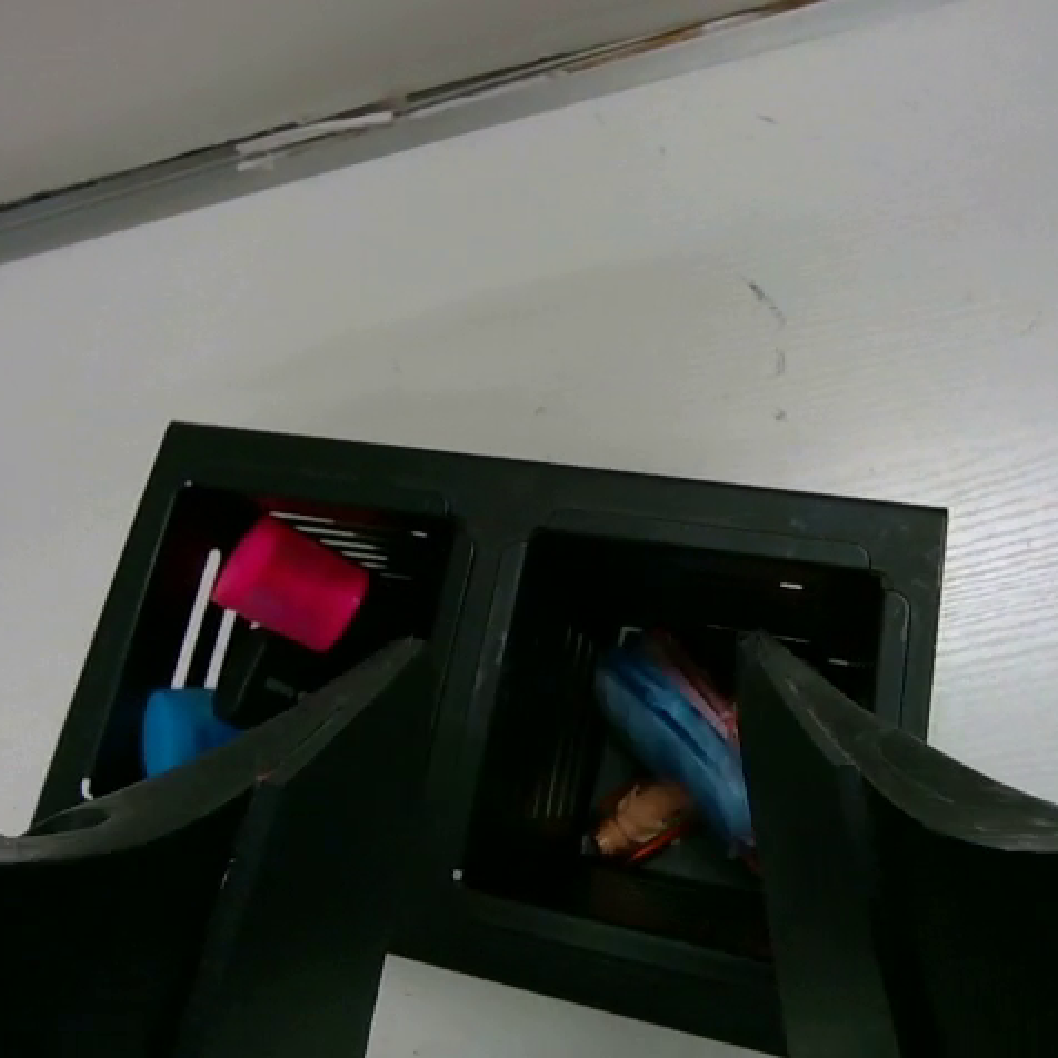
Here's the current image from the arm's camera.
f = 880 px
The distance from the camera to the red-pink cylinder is 0.22 metres.
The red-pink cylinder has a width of 0.03 metres.
